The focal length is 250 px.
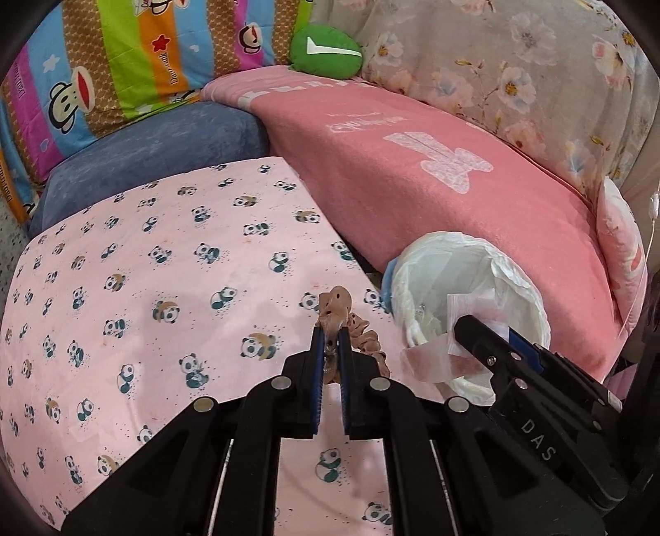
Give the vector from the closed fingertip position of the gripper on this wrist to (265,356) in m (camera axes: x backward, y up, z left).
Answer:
(-0.098, -0.051, 0.063)

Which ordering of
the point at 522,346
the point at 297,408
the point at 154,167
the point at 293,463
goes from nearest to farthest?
the point at 297,408
the point at 522,346
the point at 293,463
the point at 154,167

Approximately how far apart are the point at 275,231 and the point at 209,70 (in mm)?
919

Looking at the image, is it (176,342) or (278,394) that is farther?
(176,342)

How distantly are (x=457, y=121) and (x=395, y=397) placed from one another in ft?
3.331

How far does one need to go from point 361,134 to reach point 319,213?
0.246 meters

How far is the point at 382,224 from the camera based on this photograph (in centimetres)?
50.6

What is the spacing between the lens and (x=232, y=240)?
1.030 feet

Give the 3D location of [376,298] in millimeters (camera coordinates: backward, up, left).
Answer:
(-289, -35, -53)

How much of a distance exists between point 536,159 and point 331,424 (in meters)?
1.072

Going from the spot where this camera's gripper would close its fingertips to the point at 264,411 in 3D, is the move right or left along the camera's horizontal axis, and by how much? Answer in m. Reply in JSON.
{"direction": "left", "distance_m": 0.018}

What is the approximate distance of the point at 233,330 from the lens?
24.1 centimetres

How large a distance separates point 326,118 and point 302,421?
60.7 centimetres

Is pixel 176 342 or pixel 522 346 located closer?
pixel 522 346

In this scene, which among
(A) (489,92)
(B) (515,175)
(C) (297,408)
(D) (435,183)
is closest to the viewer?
(C) (297,408)

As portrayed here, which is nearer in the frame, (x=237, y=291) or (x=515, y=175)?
(x=237, y=291)

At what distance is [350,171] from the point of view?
50.0cm

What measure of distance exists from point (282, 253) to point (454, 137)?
24.66 inches

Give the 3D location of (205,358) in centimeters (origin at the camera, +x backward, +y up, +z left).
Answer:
(-21.6, -8.9, 12.3)

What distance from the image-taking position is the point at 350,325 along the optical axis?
0.462ft

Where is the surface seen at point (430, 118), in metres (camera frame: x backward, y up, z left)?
(-0.692, 0.495, -0.332)

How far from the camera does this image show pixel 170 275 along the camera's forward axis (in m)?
0.266

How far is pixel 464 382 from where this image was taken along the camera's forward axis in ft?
0.707

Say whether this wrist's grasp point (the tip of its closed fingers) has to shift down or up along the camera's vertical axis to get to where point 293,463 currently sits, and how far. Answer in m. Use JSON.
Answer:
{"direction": "down", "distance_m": 0.133}

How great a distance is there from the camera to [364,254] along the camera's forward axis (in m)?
0.573

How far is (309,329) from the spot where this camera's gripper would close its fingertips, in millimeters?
129

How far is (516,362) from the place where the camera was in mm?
89
